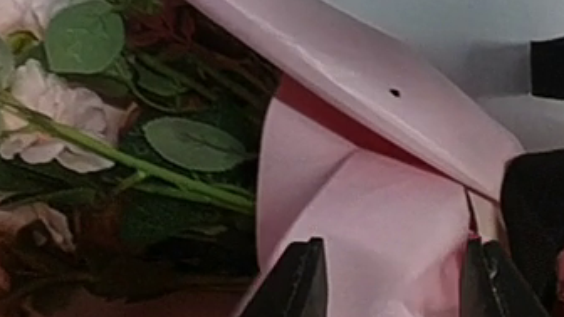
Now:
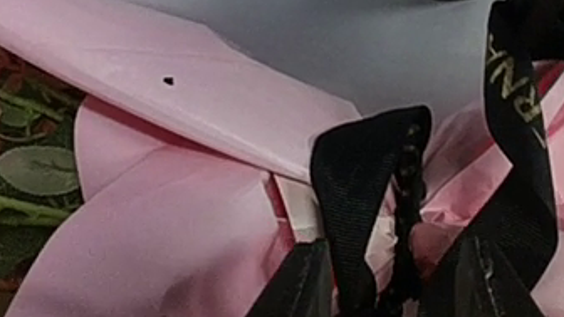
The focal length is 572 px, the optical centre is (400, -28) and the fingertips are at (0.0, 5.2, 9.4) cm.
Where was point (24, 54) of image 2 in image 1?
[250, 40]
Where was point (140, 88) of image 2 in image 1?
[370, 94]
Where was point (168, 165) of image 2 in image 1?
[377, 168]
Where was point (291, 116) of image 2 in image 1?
[487, 142]
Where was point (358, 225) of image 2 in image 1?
[540, 242]
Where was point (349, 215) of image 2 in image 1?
[537, 234]
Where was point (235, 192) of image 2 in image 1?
[440, 201]
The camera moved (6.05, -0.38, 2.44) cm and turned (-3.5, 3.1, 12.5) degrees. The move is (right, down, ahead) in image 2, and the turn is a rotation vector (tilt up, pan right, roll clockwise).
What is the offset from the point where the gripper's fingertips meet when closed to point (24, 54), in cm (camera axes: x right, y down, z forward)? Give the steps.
Match in image 1: (250, 40)
Lens distortion: too large to triangulate
Depth ≈ 14.0 cm
Right of the camera ≈ -10.9 cm
Down from the camera ≈ 2.4 cm
From the fingertips = (right, down, depth) - fingertips = (-10.9, 2.4, 14.0) - (0.0, 5.2, 9.4) = (-10.9, -2.8, 4.6) cm
Would the fingertips close on that exact spot? no
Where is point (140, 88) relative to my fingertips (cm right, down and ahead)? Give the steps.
Match in image 1: (370, 94)
Lens distortion: too large to triangulate
Depth ≈ 14.5 cm
Right of the camera ≈ -7.2 cm
Down from the camera ≈ 3.2 cm
From the fingertips = (right, down, depth) - fingertips = (-7.2, 3.2, 14.5) - (0.0, 5.2, 9.4) = (-7.2, -2.0, 5.1) cm
Would the fingertips close on that exact spot? no
